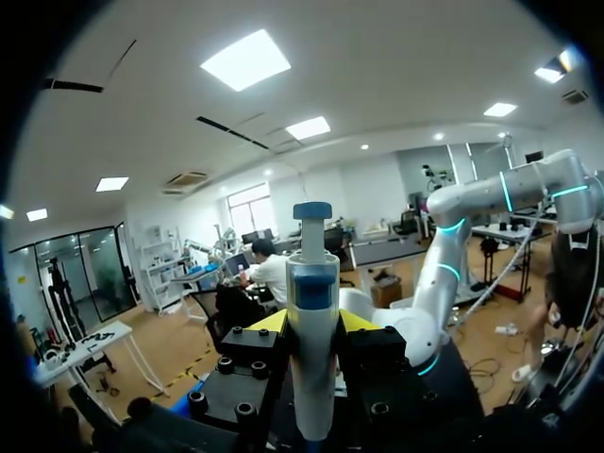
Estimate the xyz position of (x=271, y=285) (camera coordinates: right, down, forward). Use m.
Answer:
(-0.392, 0.481, 1.882)

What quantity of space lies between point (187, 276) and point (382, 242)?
10.053 feet

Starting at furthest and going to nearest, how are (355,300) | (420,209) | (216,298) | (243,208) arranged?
(243,208) → (420,209) → (216,298) → (355,300)

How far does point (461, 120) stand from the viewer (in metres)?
2.68

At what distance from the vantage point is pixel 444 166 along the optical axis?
14.530 feet

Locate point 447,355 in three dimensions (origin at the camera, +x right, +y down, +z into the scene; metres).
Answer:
(0.431, 0.378, 0.441)

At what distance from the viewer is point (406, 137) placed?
3.56m

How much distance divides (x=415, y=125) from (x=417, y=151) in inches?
70.02

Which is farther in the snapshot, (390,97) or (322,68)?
(390,97)

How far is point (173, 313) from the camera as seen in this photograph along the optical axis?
308.2 cm

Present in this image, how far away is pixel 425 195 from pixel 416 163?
35.43 inches

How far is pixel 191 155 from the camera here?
8.259 feet

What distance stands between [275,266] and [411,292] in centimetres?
182.9

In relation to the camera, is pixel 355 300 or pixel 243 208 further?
pixel 243 208

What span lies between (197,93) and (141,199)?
3592 millimetres

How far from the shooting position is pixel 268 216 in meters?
5.72

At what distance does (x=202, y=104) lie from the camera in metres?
1.48

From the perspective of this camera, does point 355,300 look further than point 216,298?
No

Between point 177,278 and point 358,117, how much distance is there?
3.94 m

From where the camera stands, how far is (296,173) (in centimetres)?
531.6

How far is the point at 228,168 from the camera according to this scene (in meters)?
3.80

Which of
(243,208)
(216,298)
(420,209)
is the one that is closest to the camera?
(216,298)

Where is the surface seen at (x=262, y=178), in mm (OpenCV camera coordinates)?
(-1298, -1521, 5074)
